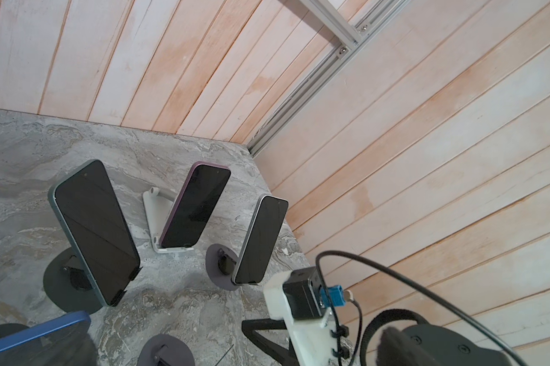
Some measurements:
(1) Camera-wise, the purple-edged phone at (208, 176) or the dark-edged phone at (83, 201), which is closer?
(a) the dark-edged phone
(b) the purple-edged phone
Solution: a
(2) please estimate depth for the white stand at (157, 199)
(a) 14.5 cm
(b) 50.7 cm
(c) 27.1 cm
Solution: b
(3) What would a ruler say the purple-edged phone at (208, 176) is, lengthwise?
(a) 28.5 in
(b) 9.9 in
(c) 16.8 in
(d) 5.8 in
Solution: d
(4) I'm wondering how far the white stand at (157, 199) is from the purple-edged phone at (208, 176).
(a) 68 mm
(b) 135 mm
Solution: b
